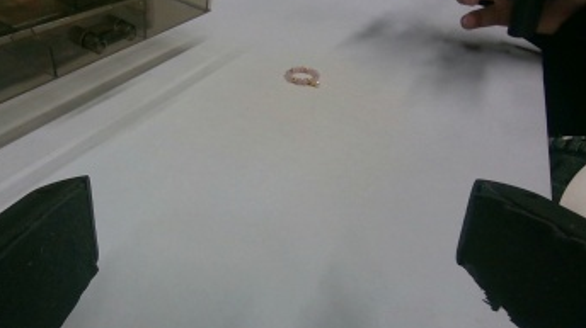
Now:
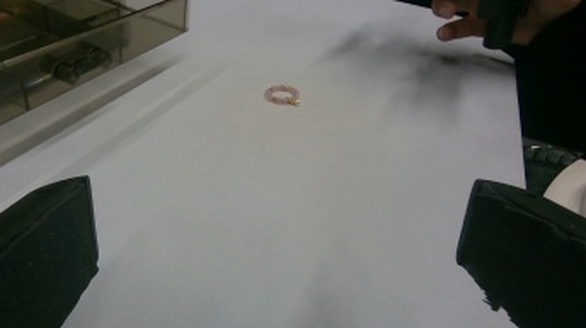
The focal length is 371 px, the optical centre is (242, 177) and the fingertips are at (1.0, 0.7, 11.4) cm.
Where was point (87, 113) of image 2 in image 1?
[111, 87]
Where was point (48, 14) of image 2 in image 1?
out of view
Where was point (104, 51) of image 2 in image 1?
[130, 24]
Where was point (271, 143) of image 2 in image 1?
[290, 121]
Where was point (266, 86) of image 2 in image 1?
[287, 67]
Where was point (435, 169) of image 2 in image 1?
[456, 153]
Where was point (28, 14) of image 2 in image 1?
out of view
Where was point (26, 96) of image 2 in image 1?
[55, 65]
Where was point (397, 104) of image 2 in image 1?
[419, 88]
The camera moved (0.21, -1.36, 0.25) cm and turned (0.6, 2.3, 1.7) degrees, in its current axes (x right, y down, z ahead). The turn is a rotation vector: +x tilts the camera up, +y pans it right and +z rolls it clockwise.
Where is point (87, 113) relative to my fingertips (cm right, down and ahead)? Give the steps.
Same point in image 1: (111, 87)
Lens distortion: small
Corrected for the turn = (111, 87) rotated by (-0.6, -2.3, -1.7) degrees = (92, 94)
Disparity in y = 94 - 113 = -19 px
Pixels from centre = 94 - 177 = -83 px
Depth = (focal length × move down - pixels from centre × move ahead) / disparity = (371 × (-1.36) - (-83) × 0.25) / (-19) = (-504.56 - (-20.75)) / (-19) = -483.81 / (-19) = 25.5 cm
Right of the camera = (x - centre x) × depth / focal length = (87 - 242) × 25.5 / 371 = -10.7 cm
Down from the camera = (y - centre y) × depth / focal length = (113 - 177) × 25.5 / 371 = -4.4 cm
Offset = (right, down, depth) - fingertips = (-10.7, -4.4, 25.5) - (1.0, 0.7, 11.4) = (-11.7, -5.1, 14.1) cm
If I closed now, would that point be between the fingertips? no
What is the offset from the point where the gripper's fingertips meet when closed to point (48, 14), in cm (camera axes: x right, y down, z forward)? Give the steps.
Same point in image 1: out of view, so can't triangulate
Depth by eye ≈ 25.6 cm
Right of the camera ≈ -13.5 cm
Down from the camera ≈ -11.4 cm
Offset = (right, down, depth) - fingertips = (-13.5, -11.4, 25.6) - (1.0, 0.7, 11.4) = (-14.5, -12.1, 14.2) cm
If I closed now, would that point be between the fingertips? no
